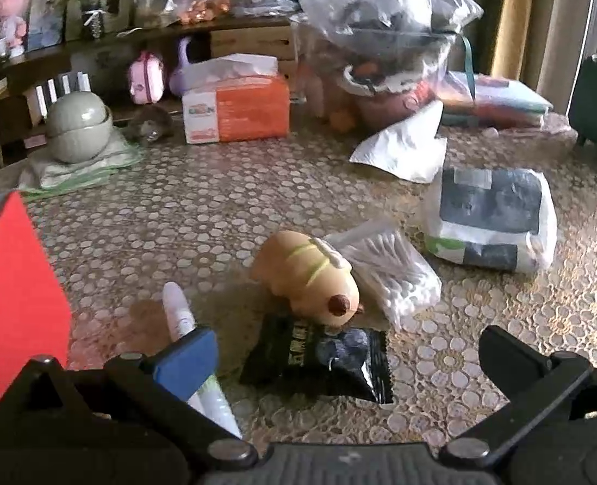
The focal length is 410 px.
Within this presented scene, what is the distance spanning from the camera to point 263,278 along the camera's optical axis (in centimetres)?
26.2

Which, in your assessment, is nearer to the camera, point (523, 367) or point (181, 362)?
point (523, 367)

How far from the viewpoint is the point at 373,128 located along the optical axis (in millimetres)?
484

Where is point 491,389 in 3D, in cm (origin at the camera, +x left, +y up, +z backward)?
(-11.4, -9.0, -21.5)

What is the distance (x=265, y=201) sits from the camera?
15.10 inches

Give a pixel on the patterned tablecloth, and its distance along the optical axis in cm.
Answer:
(201, 213), 37.2 cm

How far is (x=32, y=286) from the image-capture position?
0.684 ft

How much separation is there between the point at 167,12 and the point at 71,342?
1.505m

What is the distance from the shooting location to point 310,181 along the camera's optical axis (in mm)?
414

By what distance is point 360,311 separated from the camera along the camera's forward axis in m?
0.253

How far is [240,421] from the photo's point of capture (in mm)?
209

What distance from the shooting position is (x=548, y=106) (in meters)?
0.515

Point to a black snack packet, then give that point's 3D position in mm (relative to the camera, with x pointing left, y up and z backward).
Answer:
[318, 362], at (-10, -64, -210)

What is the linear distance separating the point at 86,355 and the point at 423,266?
0.239 metres

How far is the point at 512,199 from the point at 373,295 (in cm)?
14.5

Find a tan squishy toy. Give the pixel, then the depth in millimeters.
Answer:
[307, 275], 242 millimeters

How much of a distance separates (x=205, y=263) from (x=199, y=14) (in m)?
1.497

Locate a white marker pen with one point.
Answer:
(178, 307)

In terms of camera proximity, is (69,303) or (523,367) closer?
(523,367)

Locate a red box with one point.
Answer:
[0, 305]

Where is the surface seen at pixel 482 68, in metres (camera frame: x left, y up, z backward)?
(-0.751, 0.731, -1.461)

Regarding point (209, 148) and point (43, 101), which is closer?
point (209, 148)
